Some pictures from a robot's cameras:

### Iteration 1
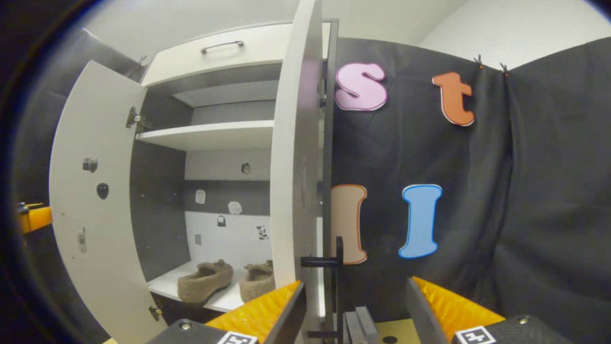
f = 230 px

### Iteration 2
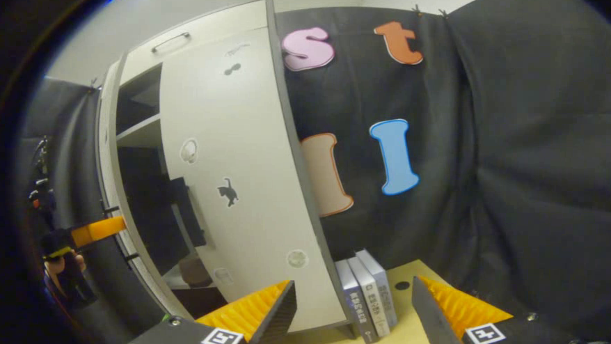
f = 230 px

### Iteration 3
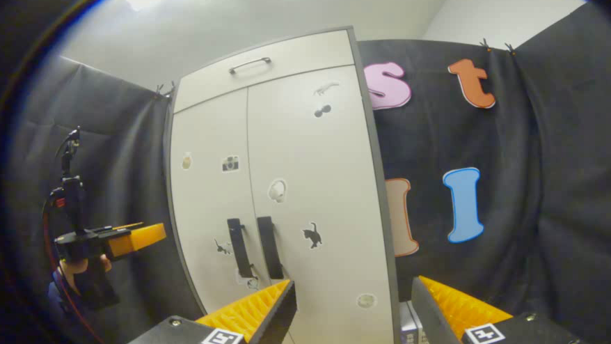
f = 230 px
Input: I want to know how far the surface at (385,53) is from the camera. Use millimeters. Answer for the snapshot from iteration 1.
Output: 776
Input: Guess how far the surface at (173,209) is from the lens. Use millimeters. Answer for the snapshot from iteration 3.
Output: 514
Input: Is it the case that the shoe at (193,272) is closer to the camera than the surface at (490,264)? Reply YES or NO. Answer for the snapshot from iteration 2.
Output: YES
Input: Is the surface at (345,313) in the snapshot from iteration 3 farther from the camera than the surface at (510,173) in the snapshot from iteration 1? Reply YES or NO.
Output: NO
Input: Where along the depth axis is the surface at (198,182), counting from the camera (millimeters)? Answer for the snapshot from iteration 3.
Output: 510
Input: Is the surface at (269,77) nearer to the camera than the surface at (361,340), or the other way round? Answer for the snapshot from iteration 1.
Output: surface at (361,340)
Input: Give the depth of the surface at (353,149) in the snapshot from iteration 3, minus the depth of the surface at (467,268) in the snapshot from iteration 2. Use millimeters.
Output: -358
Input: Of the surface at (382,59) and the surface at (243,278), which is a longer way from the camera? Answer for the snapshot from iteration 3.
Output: surface at (382,59)
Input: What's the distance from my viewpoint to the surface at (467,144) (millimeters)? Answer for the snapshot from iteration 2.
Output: 706
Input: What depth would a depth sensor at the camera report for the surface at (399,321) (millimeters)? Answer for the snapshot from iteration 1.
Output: 673
